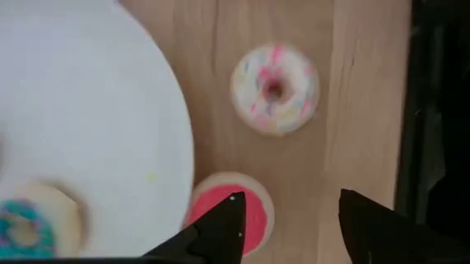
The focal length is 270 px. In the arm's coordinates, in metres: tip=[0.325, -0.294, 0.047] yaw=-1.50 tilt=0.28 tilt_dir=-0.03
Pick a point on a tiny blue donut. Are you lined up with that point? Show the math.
Tiny blue donut: pixel (20, 218)
Going straight down, the gripper lands at: (278, 172)
Error right in the image ~ -0.148 m
Error up in the image ~ -0.021 m
Image right, in the arm's axes = (cos(yaw), sin(yaw)) = (cos(-1.50), sin(-1.50)) = (0.071, -0.997)
Image up, in the arm's axes = (-sin(yaw), cos(yaw)) = (0.997, 0.071)
Move = error right * image right + error up * image up = -0.148 * (0.071, -0.997) + (-0.021) * (0.997, 0.071) = (-0.031, 0.146) m
New position = tip + move = (0.325, -0.294) + (-0.031, 0.146) = (0.294, -0.148) m
Distance to move = sqrt((-0.031)**2 + 0.146**2) = 0.149 m
Lined up (within 0.02 m)? 0.149 >= 0.02, so no
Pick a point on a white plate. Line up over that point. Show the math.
White plate: pixel (95, 132)
Going straight down, the gripper lands at: (278, 172)
Error right in the image ~ -0.110 m
Error up in the image ~ 0.027 m
Image right, in the arm's axes = (cos(yaw), sin(yaw)) = (cos(-1.50), sin(-1.50)) = (0.071, -0.997)
Image up, in the arm's axes = (-sin(yaw), cos(yaw)) = (0.997, 0.071)
Move = error right * image right + error up * image up = -0.110 * (0.071, -0.997) + 0.027 * (0.997, 0.071) = (0.019, 0.112) m
New position = tip + move = (0.325, -0.294) + (0.019, 0.112) = (0.344, -0.182) m
Distance to move = sqrt(0.019**2 + 0.112**2) = 0.114 m
Lined up before the move (within 0.02 m)? 0.114 >= 0.02, so no
